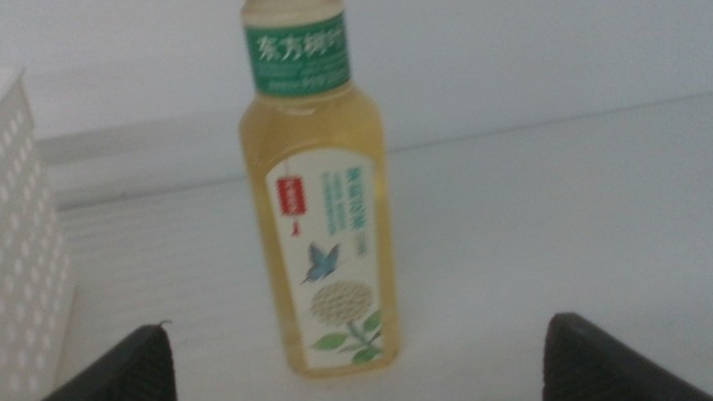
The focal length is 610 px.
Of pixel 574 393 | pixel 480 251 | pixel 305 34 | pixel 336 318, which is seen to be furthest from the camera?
pixel 480 251

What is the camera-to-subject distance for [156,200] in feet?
1.571

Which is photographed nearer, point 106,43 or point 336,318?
point 336,318

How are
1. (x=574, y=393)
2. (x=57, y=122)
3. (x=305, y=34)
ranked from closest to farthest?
(x=574, y=393) < (x=305, y=34) < (x=57, y=122)

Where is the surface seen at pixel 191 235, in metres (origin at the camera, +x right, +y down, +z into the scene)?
(-0.118, 0.025, 0.430)

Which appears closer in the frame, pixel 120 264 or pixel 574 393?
pixel 574 393

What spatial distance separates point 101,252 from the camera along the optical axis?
417 mm

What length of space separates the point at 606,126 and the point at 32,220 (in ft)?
1.481

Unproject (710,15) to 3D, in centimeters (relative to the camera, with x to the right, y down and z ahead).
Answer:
(29.9, -15.7, 52.8)

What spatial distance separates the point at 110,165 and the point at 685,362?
1.335 ft

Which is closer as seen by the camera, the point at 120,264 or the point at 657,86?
the point at 120,264

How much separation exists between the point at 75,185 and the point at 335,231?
0.315 meters

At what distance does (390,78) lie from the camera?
49.1 cm

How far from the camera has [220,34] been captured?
1.446 feet

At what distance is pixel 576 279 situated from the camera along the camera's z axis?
356 millimetres

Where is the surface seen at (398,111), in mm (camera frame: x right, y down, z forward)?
(34, -73, 506)

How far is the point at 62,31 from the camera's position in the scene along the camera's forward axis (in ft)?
1.358

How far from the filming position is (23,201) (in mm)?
296

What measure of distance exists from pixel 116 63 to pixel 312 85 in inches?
10.55

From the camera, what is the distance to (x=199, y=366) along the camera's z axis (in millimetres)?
316

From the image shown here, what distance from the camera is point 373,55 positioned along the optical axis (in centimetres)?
48.0

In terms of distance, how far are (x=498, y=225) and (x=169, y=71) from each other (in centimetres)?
26.0

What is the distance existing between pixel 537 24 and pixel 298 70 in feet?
1.105
